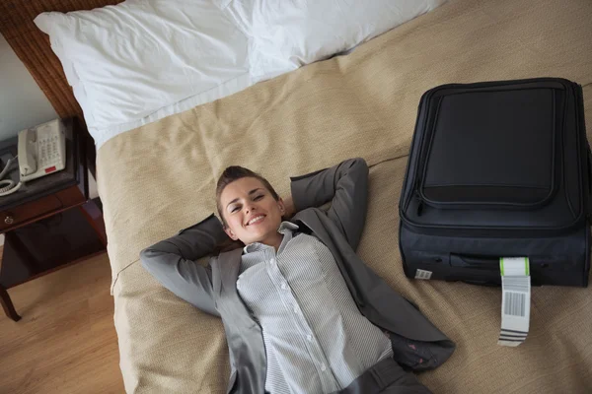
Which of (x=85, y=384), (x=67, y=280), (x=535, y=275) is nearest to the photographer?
(x=535, y=275)

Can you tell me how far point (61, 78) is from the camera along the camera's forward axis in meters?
2.21

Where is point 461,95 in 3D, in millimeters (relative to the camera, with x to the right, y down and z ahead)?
(469, -290, 1379)

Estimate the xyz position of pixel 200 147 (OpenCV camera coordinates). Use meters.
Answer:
(-0.35, -0.18, 1.79)

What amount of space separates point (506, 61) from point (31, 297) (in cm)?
228

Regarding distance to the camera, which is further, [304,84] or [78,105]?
[78,105]

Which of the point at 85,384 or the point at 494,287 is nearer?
the point at 494,287

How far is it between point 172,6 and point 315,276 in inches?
57.0

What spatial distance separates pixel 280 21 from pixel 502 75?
91 centimetres

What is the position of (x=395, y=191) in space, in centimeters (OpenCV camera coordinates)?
(30, -2, 148)

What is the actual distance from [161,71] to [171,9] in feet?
0.96

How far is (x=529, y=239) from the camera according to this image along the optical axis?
1.09 meters

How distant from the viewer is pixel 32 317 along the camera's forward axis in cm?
219

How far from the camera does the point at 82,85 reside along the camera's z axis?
81.8 inches

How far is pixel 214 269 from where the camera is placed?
1.31 metres

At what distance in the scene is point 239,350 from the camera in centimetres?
121

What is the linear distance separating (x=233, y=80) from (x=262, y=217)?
0.92 m

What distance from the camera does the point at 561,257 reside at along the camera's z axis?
1081mm

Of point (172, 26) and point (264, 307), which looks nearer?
point (264, 307)

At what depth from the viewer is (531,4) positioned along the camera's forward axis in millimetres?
1929

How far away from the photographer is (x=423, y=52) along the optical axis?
6.17ft

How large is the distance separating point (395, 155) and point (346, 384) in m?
0.76

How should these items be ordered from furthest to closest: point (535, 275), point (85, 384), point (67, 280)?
point (67, 280) > point (85, 384) > point (535, 275)
